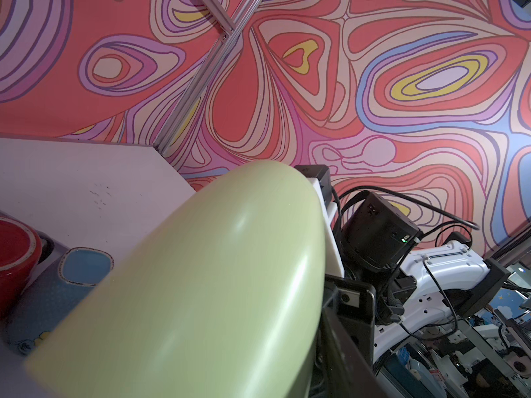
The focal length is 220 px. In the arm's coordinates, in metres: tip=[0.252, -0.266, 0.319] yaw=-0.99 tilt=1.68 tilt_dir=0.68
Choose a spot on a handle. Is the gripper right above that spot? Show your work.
Handle: at (50, 247)
Going straight down, the gripper lands at: (279, 324)
Gap right in the image ≈ -0.189 m
Gap up in the image ≈ 0.206 m
Image right, in the arm's axes = (cos(yaw), sin(yaw)) = (cos(-0.99), sin(-0.99)) = (0.549, -0.836)
Image up, in the arm's axes = (-sin(yaw), cos(yaw)) = (0.836, 0.549)
Move = gap right × image right + gap up × image up = -0.189 × (0.549, -0.836) + 0.206 × (0.836, 0.549) = (0.068, 0.271) m
Goal = tip + move = (0.252, -0.266) + (0.068, 0.271) = (0.320, 0.005) m
Distance to move = √(0.068² + 0.271²) = 0.279 m
Lined up (within 0.02 m)? 0.279 ≥ 0.02, so no
